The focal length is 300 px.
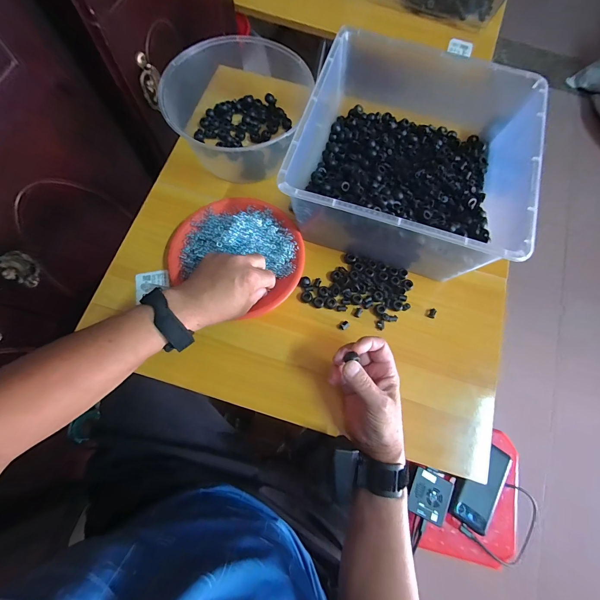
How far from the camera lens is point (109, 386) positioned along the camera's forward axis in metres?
0.324

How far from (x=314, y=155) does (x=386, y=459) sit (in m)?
0.439

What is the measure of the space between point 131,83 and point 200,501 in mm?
601

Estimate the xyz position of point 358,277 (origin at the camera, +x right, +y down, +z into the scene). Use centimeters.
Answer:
(8.9, -3.5, 46.3)

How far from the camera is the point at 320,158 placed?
500 millimetres

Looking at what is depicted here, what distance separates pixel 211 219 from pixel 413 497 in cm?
58.9

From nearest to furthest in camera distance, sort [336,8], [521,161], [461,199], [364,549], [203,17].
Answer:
[364,549] → [521,161] → [461,199] → [203,17] → [336,8]

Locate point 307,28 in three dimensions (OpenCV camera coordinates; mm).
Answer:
(18, -638, 713)

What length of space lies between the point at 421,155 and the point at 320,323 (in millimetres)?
312

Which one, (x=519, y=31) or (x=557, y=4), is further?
(x=519, y=31)

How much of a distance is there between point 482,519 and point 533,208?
0.539 metres

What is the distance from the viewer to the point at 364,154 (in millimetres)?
505

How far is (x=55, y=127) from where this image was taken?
1.333 ft

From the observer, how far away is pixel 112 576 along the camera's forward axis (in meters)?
0.224

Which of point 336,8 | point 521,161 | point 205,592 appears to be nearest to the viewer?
point 205,592

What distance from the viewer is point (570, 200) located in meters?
1.246

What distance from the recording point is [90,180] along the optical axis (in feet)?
1.586

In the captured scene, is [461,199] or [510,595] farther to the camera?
[510,595]

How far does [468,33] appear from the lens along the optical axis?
24.85 inches

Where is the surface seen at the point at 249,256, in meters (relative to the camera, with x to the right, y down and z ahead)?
(-0.065, -0.057, 0.393)

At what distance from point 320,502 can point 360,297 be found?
1.038 feet

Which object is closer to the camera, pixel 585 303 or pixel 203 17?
pixel 203 17

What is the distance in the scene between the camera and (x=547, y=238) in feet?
4.434
